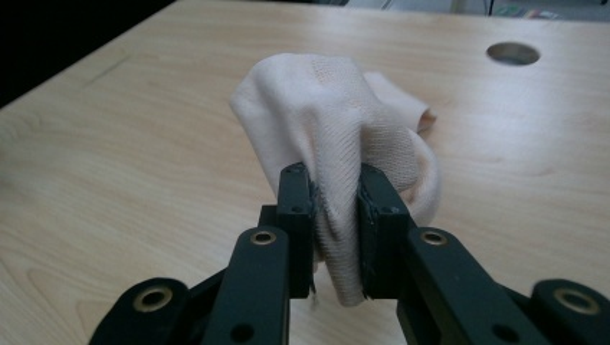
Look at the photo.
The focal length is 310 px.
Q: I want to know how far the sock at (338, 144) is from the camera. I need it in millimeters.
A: About 89 mm from the camera.
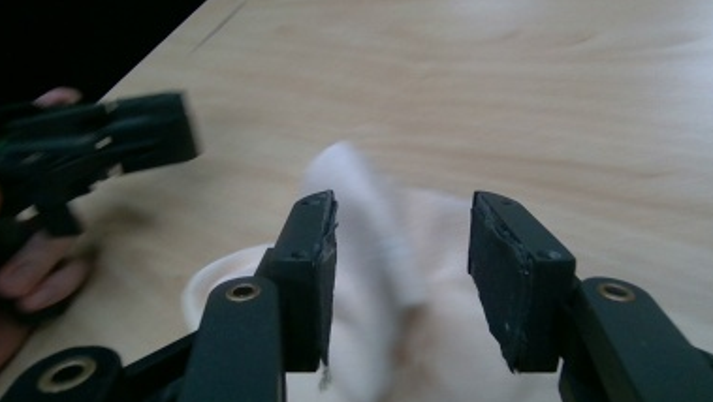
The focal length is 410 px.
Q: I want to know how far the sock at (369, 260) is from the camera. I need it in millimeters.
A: About 184 mm from the camera.
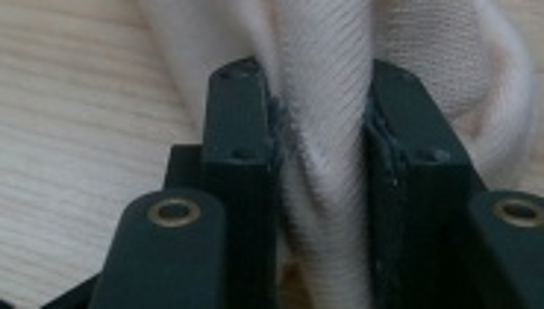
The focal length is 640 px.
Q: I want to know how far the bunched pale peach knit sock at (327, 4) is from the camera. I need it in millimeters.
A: About 87 mm from the camera.
